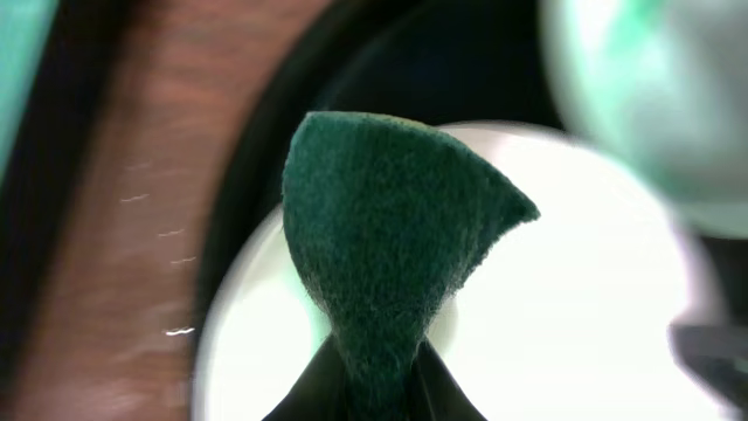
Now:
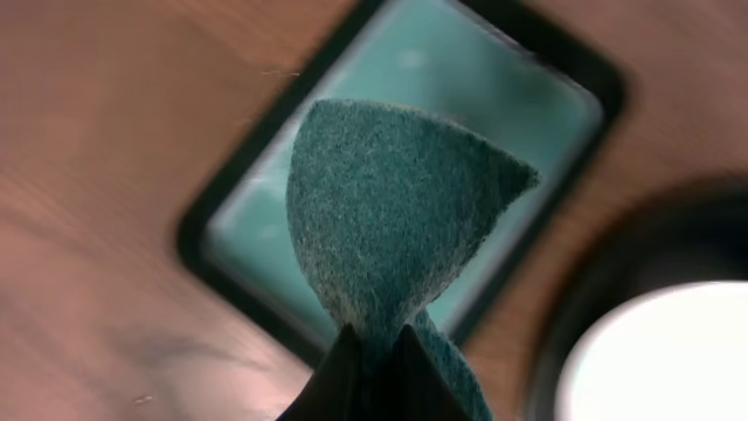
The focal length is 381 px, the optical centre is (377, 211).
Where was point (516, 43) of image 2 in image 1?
out of view
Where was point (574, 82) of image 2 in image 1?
out of view
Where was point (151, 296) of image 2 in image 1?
out of view
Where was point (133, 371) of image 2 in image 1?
out of view
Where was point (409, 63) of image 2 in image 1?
out of view
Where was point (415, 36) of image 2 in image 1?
out of view
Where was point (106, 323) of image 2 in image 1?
out of view
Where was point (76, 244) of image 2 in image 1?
out of view
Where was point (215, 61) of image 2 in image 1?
out of view
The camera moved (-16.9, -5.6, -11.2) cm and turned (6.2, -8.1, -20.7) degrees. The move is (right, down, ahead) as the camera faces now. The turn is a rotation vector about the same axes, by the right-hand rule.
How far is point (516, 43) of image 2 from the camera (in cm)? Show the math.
Match in image 1: out of view, so can't triangulate
Depth by eye ~ 27.9 cm
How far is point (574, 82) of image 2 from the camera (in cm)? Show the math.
Match in image 1: out of view, so can't triangulate
Depth by eye ~ 27.6 cm
